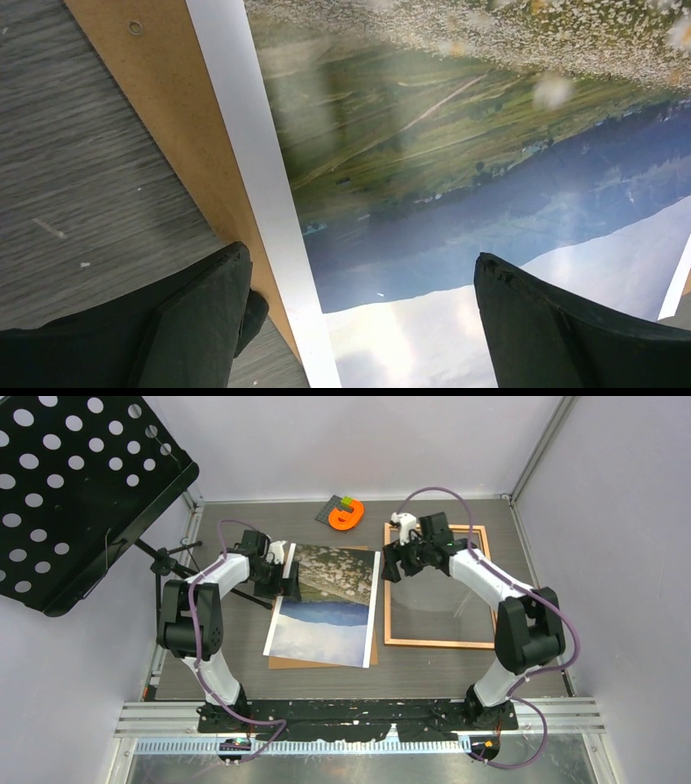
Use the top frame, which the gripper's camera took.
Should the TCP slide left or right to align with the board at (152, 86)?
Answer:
Left.
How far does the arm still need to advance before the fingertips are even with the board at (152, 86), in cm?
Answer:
Approximately 2.6 cm.
